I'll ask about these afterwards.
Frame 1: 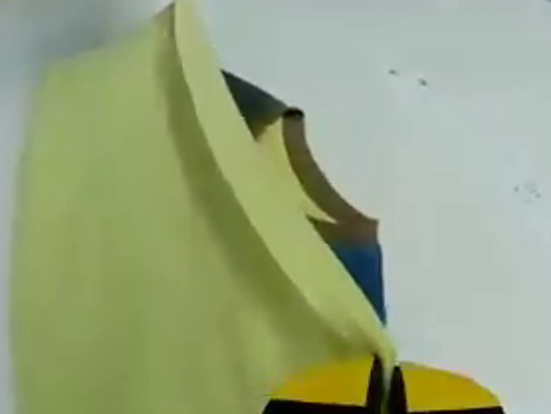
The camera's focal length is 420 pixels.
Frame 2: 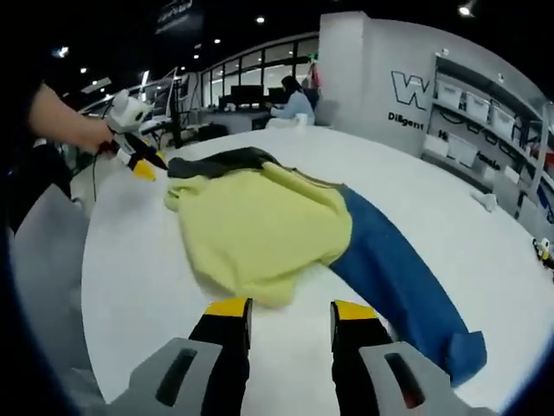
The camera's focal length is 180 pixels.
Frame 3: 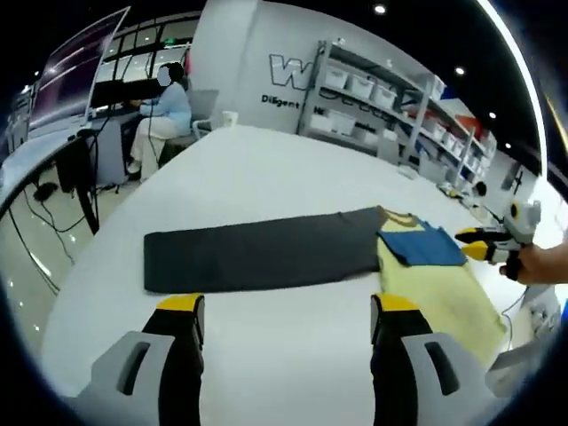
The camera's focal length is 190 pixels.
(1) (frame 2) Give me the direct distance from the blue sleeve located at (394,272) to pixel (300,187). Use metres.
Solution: 0.207 m
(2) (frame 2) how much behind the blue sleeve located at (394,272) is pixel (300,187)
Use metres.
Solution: 0.137 m
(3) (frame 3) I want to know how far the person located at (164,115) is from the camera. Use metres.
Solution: 1.341 m
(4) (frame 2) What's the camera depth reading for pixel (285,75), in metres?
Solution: 3.184 m
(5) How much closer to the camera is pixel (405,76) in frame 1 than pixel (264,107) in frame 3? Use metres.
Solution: 1.894 m
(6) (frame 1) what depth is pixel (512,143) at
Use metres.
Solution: 0.324 m
